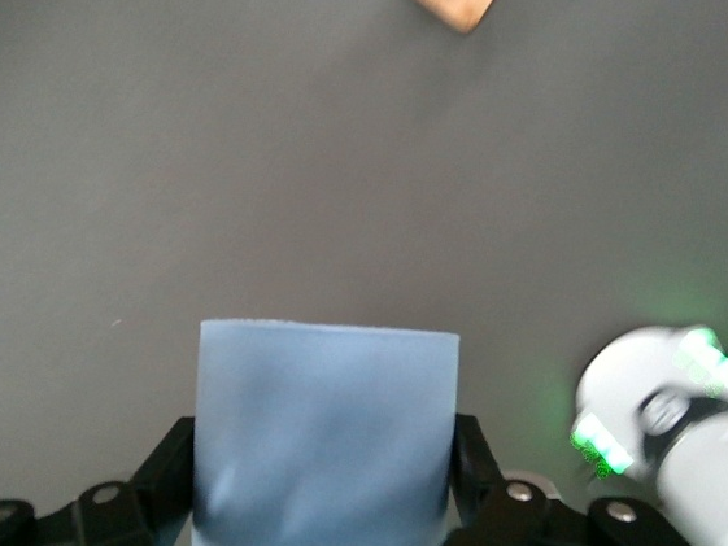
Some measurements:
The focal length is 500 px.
What's the camera depth reading for the spot at (x=96, y=12)?
[1] 27.4 cm [2] 120.9 cm [3] 73.7 cm [4] 45.0 cm

[4]

How far is the cup at (x=325, y=431) from me, looking through this camera?
[1] 2.8 cm [2] 5.7 cm [3] 11.5 cm

[3]

How long would a straight line from the spot at (x=147, y=205) to the cup at (x=325, y=431) be?
[1] 111.0 cm [2] 46.5 cm [3] 71.9 cm

[2]

Need to know if the spot at (x=147, y=205) is further from the camera than the spot at (x=657, y=533).
[1] No [2] Yes

[2]

Which one is more distant from the lens: the spot at (x=414, y=496) or the spot at (x=347, y=315)?
[1] the spot at (x=347, y=315) [2] the spot at (x=414, y=496)

[1]

Where along the depth axis is the spot at (x=38, y=368), counting from the camera?
[1] 174.8 cm [2] 305.9 cm [3] 57.1 cm [4] 99.9 cm

[3]

